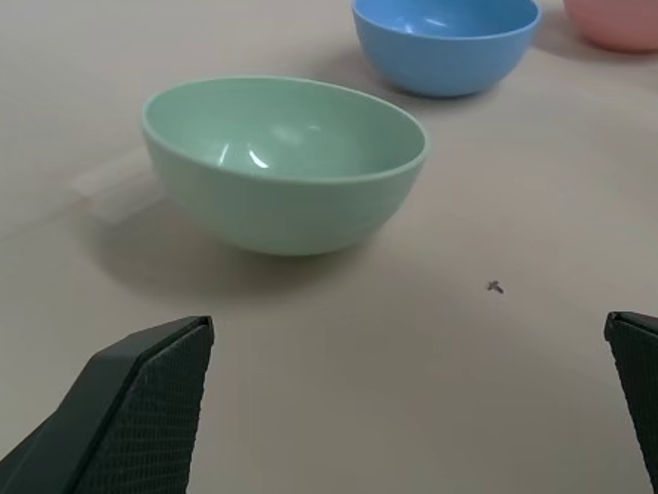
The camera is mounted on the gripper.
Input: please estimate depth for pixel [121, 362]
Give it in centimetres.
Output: 7.5
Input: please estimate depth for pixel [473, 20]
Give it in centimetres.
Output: 46.6
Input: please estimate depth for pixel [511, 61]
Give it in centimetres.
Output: 40.3
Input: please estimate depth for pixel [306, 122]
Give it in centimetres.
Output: 33.1
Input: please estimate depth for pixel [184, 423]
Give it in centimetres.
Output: 8.6
